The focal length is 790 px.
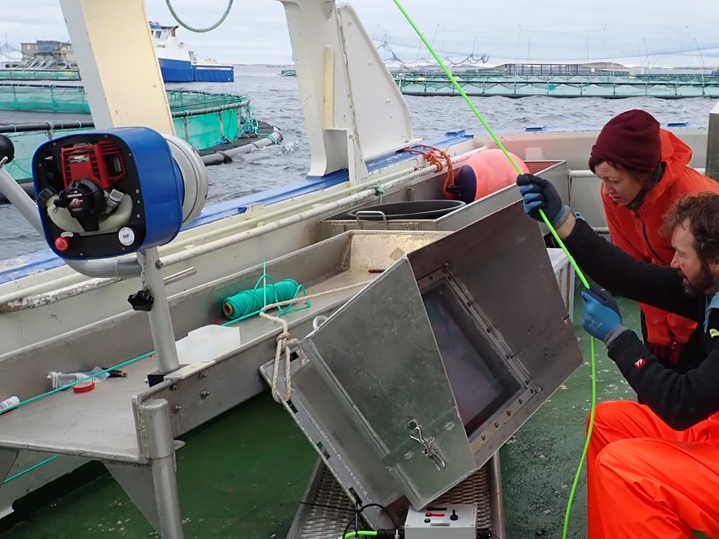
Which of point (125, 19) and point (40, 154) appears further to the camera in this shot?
point (125, 19)

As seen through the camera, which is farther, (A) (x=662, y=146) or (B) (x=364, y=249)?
(B) (x=364, y=249)

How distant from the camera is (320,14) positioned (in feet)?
16.2

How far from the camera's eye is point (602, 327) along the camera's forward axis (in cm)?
223

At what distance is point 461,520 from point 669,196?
1.37 meters

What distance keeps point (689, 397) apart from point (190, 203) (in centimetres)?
141

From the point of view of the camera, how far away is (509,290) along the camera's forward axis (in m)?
2.95

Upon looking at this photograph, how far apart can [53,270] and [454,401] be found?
1867mm

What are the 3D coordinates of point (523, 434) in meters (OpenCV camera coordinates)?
(0.75, 0.76, 3.59)

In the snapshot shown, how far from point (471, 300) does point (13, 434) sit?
5.18ft

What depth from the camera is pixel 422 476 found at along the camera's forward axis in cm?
219

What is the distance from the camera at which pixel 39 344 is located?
2498 mm

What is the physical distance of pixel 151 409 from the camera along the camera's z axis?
1.97 m

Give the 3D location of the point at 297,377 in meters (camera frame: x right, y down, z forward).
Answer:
(-0.17, 0.30, 2.19)

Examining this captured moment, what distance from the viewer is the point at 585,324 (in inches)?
90.0

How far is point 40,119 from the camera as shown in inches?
990

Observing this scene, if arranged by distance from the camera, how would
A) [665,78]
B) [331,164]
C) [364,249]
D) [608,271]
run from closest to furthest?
[608,271], [364,249], [331,164], [665,78]

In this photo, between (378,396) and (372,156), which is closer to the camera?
(378,396)

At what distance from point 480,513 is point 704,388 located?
851 mm

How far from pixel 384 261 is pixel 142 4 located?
168cm

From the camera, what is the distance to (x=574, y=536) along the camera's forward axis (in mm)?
2752

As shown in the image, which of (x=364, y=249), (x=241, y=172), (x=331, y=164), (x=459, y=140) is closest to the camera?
(x=364, y=249)

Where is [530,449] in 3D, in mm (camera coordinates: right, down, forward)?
(749, 788, 3439)
